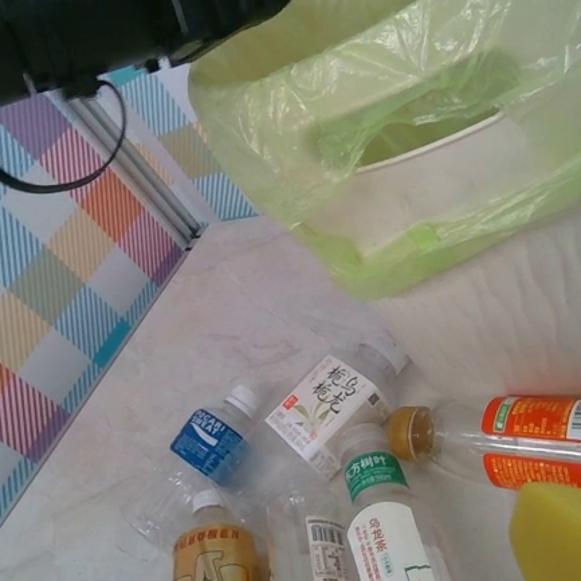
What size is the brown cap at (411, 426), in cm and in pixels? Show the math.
Real size ≈ 3.7 cm
Edges: (411, 407), (411, 459)
Apparent size = 459 − 407 = 52 px
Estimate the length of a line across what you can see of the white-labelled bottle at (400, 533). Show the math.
Real size ≈ 5.3 cm
Edges: (350, 548), (435, 524)
Apparent size = √((435 − 350)² + (548 − 524)²) = 88 px
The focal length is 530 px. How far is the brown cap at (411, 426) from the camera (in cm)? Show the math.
Depth = focal length × real size ÷ apparent size = 530 × 3.7 ÷ 52 = 37.7 cm
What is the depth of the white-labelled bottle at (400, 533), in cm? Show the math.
Depth = focal length × real size ÷ apparent size = 530 × 5.3 ÷ 88 = 31.9 cm
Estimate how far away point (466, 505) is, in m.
0.358
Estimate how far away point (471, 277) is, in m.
0.269
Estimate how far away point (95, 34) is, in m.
0.202
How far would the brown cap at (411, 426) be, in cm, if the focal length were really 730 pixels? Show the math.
Depth = focal length × real size ÷ apparent size = 730 × 3.7 ÷ 52 = 51.9 cm
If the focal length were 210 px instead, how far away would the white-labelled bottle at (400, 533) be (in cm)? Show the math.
Depth = focal length × real size ÷ apparent size = 210 × 5.3 ÷ 88 = 12.6 cm
